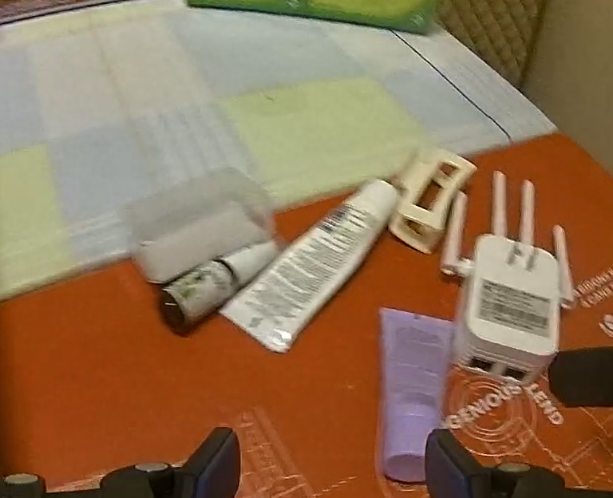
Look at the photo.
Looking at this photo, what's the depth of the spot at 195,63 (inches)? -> 20.8 in.
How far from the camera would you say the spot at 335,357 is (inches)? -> 13.3 in.
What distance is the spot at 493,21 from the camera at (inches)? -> 36.2 in.
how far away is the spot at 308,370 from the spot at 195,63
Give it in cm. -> 33.0 cm.
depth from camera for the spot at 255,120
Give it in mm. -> 478 mm.
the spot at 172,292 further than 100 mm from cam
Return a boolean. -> True
